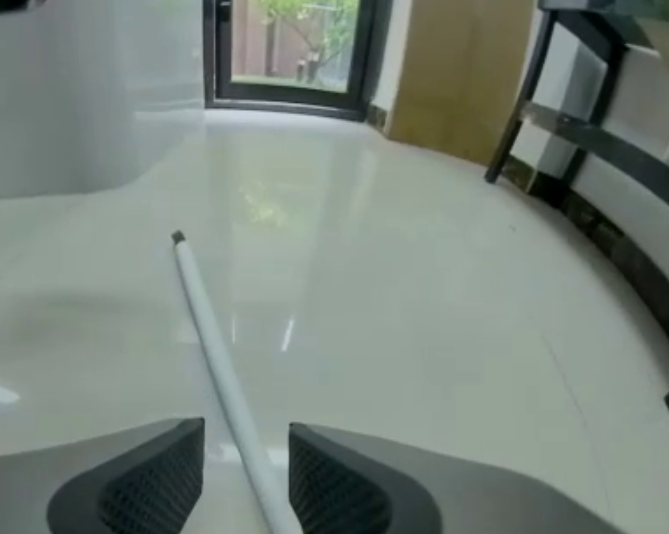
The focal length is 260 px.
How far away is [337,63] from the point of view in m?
1.359

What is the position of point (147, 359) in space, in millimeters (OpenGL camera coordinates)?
(-166, -84, -190)

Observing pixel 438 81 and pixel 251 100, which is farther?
pixel 251 100

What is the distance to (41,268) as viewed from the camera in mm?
216

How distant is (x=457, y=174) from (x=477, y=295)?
0.777 metres

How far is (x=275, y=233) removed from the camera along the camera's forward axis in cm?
39.6

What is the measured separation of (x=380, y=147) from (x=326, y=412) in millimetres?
1047

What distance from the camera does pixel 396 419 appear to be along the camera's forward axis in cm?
22.3

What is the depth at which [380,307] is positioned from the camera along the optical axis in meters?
0.332

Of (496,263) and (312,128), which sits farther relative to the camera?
(312,128)

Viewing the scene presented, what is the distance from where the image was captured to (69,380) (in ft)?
0.470

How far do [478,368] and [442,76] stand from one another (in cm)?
131.3

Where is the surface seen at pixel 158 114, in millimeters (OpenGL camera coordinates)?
(-401, 391, -509)

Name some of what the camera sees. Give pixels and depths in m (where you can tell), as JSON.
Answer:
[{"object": "bathtub wall", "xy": [16, 83]}, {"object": "rod", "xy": [209, 328], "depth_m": 0.222}]

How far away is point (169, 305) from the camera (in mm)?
243

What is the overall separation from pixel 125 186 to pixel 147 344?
40.7 cm

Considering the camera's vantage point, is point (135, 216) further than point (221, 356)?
Yes

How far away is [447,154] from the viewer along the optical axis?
4.312 ft
